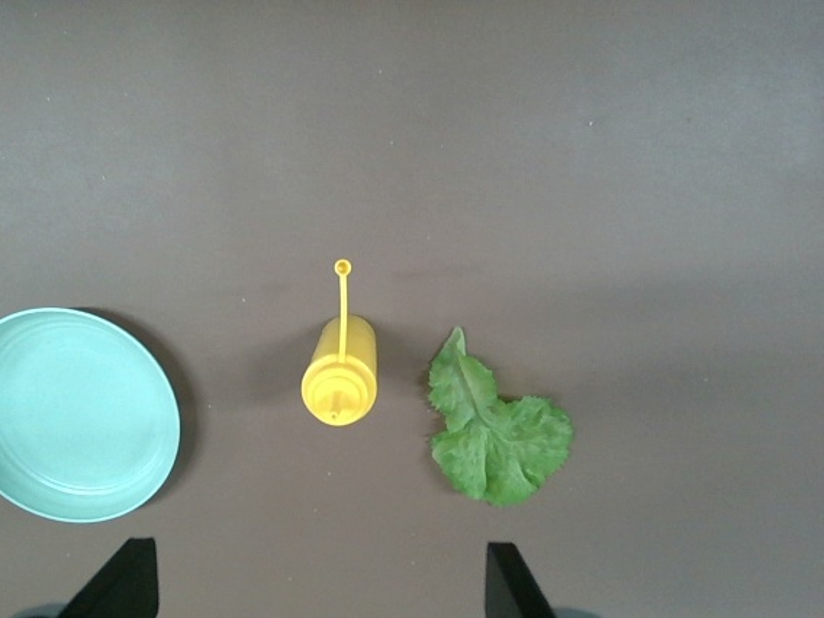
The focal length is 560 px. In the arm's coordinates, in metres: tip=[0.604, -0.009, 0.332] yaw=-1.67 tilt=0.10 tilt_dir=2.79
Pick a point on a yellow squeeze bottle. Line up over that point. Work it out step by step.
Yellow squeeze bottle: pixel (338, 383)
Spot straight below the gripper: (349, 387)
Error right in the image ≈ -0.006 m
Error up in the image ≈ 0.002 m
Image right, in the arm's axes = (cos(yaw), sin(yaw)) = (cos(-1.67), sin(-1.67)) = (-0.099, -0.995)
Image up, in the arm's axes = (-sin(yaw), cos(yaw)) = (0.995, -0.099)
Move = error right × image right + error up × image up = -0.006 × (-0.099, -0.995) + 0.002 × (0.995, -0.099) = (0.003, 0.006) m
Target = tip + move = (0.604, -0.009) + (0.003, 0.006) = (0.607, -0.003) m
Distance to move = √(0.003² + 0.006²) = 0.007 m
Lined up before moving (within 0.02 m)? 0.007 < 0.02, so yes
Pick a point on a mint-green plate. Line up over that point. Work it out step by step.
Mint-green plate: pixel (67, 412)
Spot straight below the gripper: (349, 387)
Error right in the image ≈ -0.260 m
Error up in the image ≈ -0.065 m
Image right, in the arm's axes = (cos(yaw), sin(yaw)) = (cos(-1.67), sin(-1.67)) = (-0.099, -0.995)
Image up, in the arm's axes = (-sin(yaw), cos(yaw)) = (0.995, -0.099)
Move = error right × image right + error up × image up = -0.260 × (-0.099, -0.995) + (-0.065) × (0.995, -0.099) = (-0.039, 0.265) m
Target = tip + move = (0.604, -0.009) + (-0.039, 0.265) = (0.565, 0.256) m
Distance to move = √((-0.039)² + 0.265²) = 0.268 m
Lined up before moving (within 0.02 m)? 0.268 ≥ 0.02, so no
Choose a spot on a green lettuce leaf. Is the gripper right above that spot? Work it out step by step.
Green lettuce leaf: pixel (499, 448)
Spot straight below the gripper: (349, 387)
Error right in the image ≈ 0.127 m
Error up in the image ≈ -0.098 m
Image right, in the arm's axes = (cos(yaw), sin(yaw)) = (cos(-1.67), sin(-1.67)) = (-0.099, -0.995)
Image up, in the arm's axes = (-sin(yaw), cos(yaw)) = (0.995, -0.099)
Move = error right × image right + error up × image up = 0.127 × (-0.099, -0.995) + (-0.098) × (0.995, -0.099) = (-0.110, -0.117) m
Target = tip + move = (0.604, -0.009) + (-0.110, -0.117) = (0.494, -0.126) m
Distance to move = √((-0.110)² + (-0.117)²) = 0.161 m
Lined up (within 0.02 m)? 0.161 ≥ 0.02, so no
